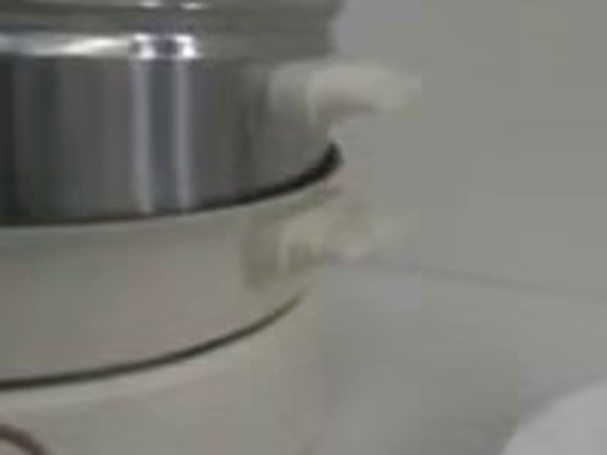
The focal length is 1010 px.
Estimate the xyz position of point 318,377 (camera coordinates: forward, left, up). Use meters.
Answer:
(0.496, -0.009, -0.073)

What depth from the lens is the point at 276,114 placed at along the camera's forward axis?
0.405 meters

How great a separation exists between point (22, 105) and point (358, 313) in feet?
1.292

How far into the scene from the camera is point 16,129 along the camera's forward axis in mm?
350

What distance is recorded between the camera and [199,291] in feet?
1.299

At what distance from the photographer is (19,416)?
1.239 ft

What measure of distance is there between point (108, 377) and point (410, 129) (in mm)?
428

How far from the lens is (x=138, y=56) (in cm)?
36.3

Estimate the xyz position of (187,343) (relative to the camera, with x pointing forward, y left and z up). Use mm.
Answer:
(403, 42, -45)

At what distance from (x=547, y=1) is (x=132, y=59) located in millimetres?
435

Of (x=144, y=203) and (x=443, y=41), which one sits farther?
(x=443, y=41)

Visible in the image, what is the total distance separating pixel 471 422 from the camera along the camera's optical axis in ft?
1.801

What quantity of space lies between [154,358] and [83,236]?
0.061 m

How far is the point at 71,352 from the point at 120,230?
0.049 meters

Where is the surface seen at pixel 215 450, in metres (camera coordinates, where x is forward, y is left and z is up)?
(0.421, 0.034, -0.090)

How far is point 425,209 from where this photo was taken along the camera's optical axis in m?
0.779

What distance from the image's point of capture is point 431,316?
0.704 meters

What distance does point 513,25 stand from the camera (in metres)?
0.726
